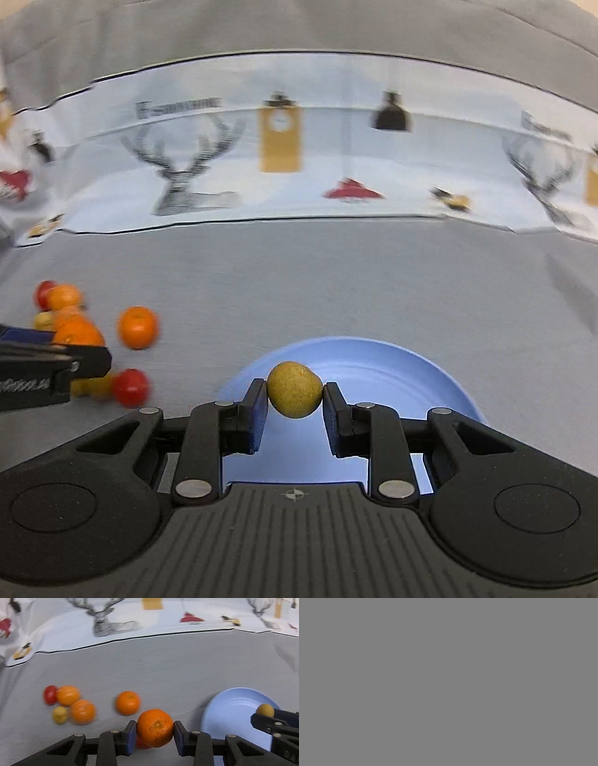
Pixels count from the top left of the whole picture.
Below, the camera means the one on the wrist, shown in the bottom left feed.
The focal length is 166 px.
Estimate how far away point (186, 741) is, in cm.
10.1
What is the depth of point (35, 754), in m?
0.060
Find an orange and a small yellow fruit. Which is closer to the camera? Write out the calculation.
Orange: pixel (155, 727), depth ≈ 13.7 cm
Small yellow fruit: pixel (59, 715), depth ≈ 22.2 cm
Compare the depths: 13.7 < 22.2
Closer: orange
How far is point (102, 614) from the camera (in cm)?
42.0
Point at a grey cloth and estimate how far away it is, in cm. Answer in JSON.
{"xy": [183, 674], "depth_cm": 32.8}
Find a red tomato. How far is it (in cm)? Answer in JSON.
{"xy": [50, 694], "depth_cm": 23.6}
